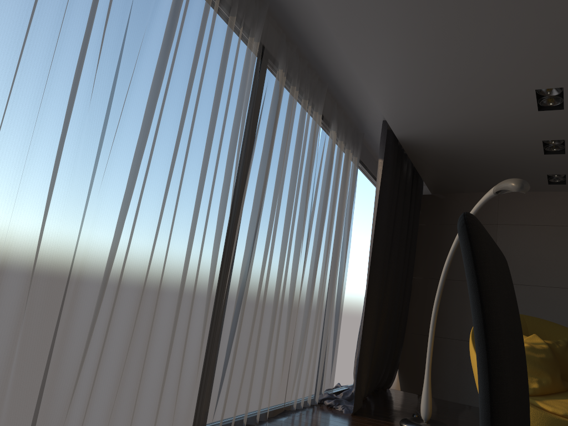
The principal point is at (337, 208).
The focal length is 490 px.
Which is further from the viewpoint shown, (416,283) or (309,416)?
(416,283)

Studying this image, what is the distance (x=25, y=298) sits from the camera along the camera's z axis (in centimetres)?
168

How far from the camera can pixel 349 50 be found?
3.23 metres

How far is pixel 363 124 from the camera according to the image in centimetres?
491

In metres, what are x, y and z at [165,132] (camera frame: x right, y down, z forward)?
(-0.84, -0.37, 2.38)

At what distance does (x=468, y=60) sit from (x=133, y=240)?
230 cm

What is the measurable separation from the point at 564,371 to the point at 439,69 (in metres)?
2.48

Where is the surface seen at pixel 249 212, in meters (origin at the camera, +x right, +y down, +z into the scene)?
(-0.56, 0.03, 3.13)

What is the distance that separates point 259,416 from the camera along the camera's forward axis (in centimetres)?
340

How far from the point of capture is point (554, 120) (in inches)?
152

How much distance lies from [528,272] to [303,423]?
3246 mm

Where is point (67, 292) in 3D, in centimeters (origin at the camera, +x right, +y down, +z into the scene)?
(-104, 33, 188)

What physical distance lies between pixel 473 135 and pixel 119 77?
3.13m

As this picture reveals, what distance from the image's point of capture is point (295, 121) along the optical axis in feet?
12.3

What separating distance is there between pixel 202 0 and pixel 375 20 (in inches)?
38.7

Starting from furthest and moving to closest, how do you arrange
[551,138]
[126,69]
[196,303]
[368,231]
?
[368,231] > [551,138] > [196,303] > [126,69]

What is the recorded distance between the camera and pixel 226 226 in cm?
287

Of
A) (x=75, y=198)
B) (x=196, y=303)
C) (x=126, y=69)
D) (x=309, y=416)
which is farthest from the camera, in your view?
(x=309, y=416)

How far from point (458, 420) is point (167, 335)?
124 inches

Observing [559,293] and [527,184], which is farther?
[559,293]

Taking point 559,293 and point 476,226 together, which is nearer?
point 476,226

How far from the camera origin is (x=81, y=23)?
187cm

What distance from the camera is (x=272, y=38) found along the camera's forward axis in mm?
3318
